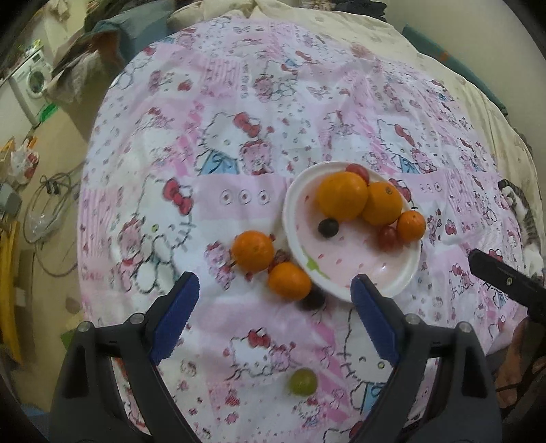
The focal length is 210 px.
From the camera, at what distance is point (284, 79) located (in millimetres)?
360

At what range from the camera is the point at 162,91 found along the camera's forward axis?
29.0 cm

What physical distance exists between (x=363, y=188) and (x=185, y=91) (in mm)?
335

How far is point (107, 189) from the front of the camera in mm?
235

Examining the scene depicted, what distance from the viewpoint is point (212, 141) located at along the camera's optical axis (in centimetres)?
27.5

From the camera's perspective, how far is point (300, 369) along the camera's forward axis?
17.8 centimetres

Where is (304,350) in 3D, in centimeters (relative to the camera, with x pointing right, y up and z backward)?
(3.2, -14.1, -19.2)

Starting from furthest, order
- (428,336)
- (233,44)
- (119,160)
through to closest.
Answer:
1. (233,44)
2. (119,160)
3. (428,336)

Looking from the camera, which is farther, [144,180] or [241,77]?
[241,77]

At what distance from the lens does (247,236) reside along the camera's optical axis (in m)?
0.210

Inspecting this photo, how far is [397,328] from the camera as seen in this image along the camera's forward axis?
6.3 centimetres

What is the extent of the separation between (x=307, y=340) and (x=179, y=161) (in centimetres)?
26.2

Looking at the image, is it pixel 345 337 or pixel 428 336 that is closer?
pixel 428 336

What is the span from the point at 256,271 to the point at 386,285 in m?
0.155

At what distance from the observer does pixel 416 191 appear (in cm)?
29.4

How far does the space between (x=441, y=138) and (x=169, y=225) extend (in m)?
0.595

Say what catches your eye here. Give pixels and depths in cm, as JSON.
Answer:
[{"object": "dark grape", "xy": [313, 299], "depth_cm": 21.2}, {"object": "small reddish fruit", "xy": [389, 238], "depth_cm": 24.3}, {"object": "green grape", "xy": [303, 382], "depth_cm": 15.7}, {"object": "round table", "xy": [239, 102], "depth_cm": 32.8}]

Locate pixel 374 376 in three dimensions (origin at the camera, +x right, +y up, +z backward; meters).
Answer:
(0.115, -0.181, -0.171)
